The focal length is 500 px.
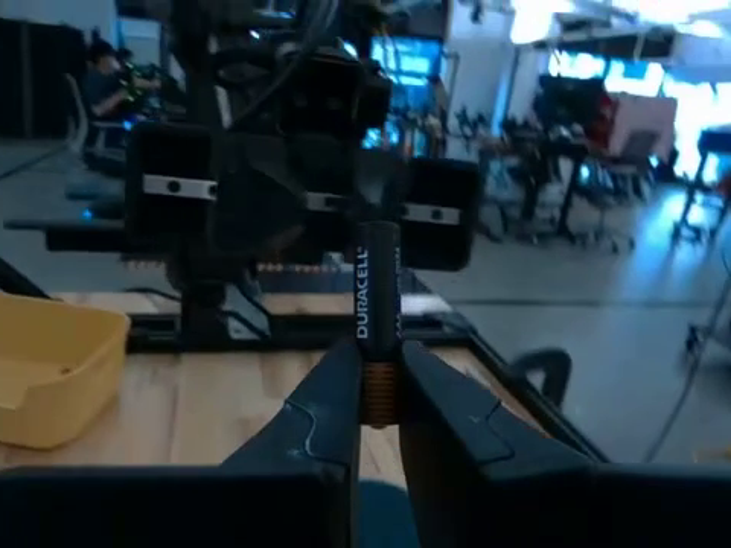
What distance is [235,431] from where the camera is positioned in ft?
1.540

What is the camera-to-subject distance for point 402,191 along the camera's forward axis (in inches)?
10.69

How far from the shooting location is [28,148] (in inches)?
180.93

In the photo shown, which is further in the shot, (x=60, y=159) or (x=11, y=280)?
(x=60, y=159)

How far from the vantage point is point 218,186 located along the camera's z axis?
237 millimetres

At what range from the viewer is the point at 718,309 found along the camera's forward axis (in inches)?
132.33

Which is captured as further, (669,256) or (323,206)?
(669,256)

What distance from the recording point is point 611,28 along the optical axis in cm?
472.2

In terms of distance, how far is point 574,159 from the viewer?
4379 millimetres

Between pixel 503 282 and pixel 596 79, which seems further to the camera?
pixel 596 79

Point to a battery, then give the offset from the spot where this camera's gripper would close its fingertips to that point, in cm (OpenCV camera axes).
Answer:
[378, 312], offset (0.1, -1.1, -0.8)

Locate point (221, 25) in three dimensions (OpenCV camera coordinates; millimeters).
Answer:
(-128, -221, 427)

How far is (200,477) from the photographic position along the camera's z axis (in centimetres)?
3.4

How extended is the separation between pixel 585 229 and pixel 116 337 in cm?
467.2

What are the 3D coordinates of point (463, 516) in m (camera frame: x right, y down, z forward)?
(0.013, 0.032, 0.066)

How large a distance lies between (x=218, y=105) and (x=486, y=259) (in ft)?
11.801

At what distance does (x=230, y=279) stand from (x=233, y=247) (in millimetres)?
410

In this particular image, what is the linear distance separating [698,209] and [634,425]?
3.691m
